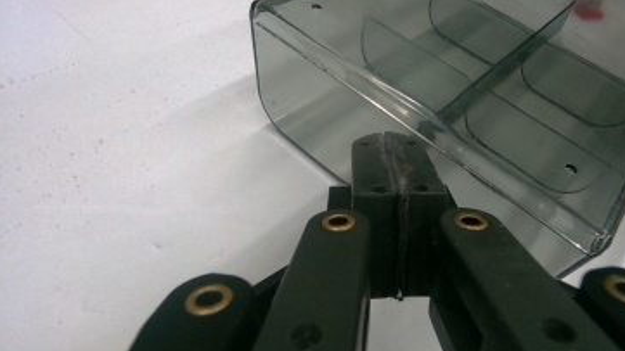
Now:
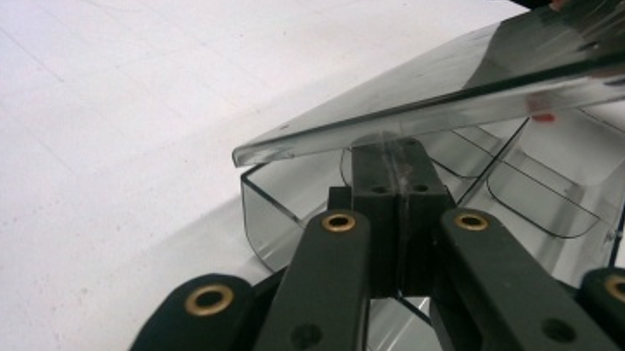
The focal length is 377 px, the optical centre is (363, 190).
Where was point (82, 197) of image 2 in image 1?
[96, 63]
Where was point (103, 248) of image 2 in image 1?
[117, 107]
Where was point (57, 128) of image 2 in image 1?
[71, 1]
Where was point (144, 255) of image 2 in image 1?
[158, 115]
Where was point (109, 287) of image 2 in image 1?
[124, 141]
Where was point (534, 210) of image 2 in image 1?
[571, 101]
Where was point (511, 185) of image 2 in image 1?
[550, 75]
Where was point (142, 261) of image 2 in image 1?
[156, 121]
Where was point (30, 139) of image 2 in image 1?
[44, 9]
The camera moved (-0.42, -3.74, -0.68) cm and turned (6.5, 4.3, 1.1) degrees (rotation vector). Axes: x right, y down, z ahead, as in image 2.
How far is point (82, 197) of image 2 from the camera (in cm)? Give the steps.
In image 1: (96, 63)
Lens distortion: small
With the camera's turn undone = (96, 63) rotated by (-6.5, -4.3, -1.1) degrees = (58, 109)
Parallax in y = 109 - 197 = -88 px
Pixels from centre = 109 - 190 = -81 px
Depth = (focal length * move down - pixels from centre * move ahead) / parallax = (377 * (-3.74) - (-81) * (-0.68)) / (-88) = (-1409.98 - 55.08) / (-88) = -1465.06 / (-88) = 16.6 cm
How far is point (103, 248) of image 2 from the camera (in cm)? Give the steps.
In image 1: (117, 107)
Lens distortion: small
With the camera's turn undone = (117, 107) rotated by (-6.5, -4.3, -1.1) degrees = (78, 153)
Parallax in y = 153 - 248 = -95 px
Pixels from centre = 153 - 190 = -37 px
Depth = (focal length * move down - pixels from centre * move ahead) / parallax = (377 * (-3.74) - (-37) * (-0.68)) / (-95) = (-1409.98 - 25.16) / (-95) = -1435.14 / (-95) = 15.1 cm
